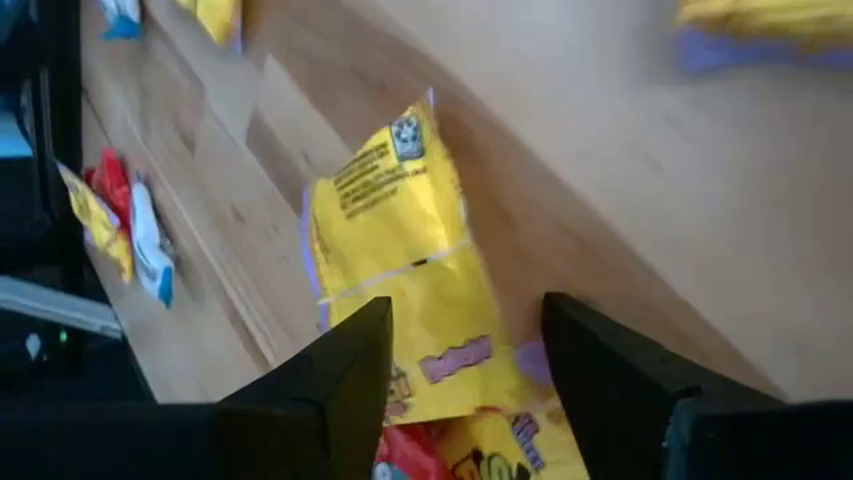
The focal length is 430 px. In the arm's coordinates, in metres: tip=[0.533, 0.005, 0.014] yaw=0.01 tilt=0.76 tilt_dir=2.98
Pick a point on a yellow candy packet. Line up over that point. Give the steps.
Yellow candy packet: pixel (389, 247)
Going straight down, the gripper lands at: (482, 311)
Error right in the image ~ -0.028 m
Error up in the image ~ 0.012 m
Image right, in the arm's axes = (cos(yaw), sin(yaw)) = (cos(0.01), sin(0.01)) = (1.000, 0.010)
Image up, in the arm's axes = (-sin(yaw), cos(yaw)) = (-0.010, 1.000)
Move = error right * image right + error up * image up = -0.028 * (1.000, 0.010) + 0.012 * (-0.010, 1.000) = (-0.028, 0.012) m
Goal = tip + move = (0.533, 0.005) + (-0.028, 0.012) = (0.505, 0.017) m
Distance to move = sqrt((-0.028)**2 + 0.012**2) = 0.030 m
Lined up already (within 0.02 m)? 0.030 >= 0.02, so no
